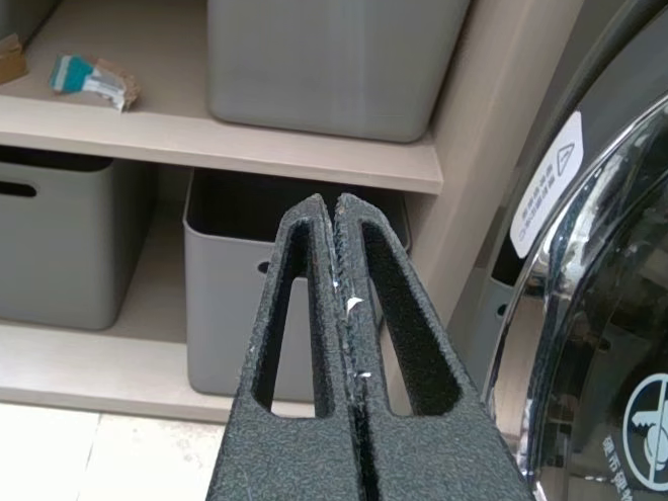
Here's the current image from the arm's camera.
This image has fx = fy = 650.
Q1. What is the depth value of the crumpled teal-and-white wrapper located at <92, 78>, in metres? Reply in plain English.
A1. Looks like 0.647 m.

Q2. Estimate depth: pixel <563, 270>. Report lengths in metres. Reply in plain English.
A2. Its depth is about 0.385 m.

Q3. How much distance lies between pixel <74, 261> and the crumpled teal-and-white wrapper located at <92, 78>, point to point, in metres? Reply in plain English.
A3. Estimated: 0.268 m.

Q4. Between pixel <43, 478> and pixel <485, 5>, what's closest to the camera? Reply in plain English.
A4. Going with pixel <485, 5>.

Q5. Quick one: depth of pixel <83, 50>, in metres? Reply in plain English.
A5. 0.718 m.

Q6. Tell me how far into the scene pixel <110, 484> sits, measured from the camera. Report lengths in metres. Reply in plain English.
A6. It's about 0.782 m away.

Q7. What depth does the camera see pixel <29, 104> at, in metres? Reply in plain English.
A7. 0.620 m or so.

